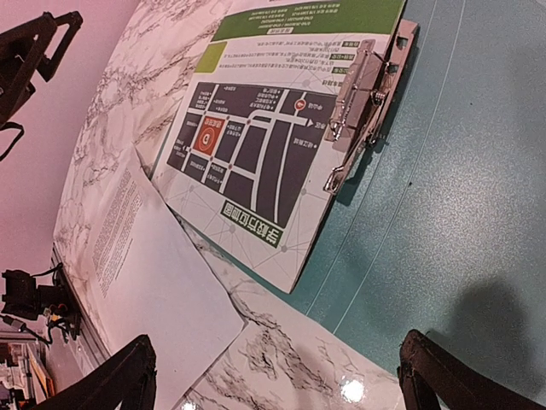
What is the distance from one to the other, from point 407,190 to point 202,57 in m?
0.258

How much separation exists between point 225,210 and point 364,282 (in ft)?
0.380

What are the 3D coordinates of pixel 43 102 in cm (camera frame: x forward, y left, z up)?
(50.6, 54.3, 23.9)

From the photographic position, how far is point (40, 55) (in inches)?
5.67

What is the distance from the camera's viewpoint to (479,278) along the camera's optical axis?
115mm

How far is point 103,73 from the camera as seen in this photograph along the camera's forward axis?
571 millimetres

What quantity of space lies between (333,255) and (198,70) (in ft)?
0.796

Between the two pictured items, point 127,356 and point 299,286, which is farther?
point 299,286

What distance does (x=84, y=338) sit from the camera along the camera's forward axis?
0.389 meters

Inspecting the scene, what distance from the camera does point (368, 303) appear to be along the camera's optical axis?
147 millimetres

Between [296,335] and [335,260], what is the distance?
0.054 meters

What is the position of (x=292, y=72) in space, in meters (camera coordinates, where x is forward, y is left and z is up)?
(0.203, -0.013, 0.099)

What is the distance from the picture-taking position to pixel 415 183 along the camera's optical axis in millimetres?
144

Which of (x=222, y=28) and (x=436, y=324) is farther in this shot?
(x=222, y=28)

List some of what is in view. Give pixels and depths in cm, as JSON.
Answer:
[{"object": "clip", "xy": [367, 95], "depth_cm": 15.3}]

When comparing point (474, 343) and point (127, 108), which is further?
point (127, 108)

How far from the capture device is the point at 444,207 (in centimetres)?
13.2

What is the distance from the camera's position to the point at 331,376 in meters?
0.149
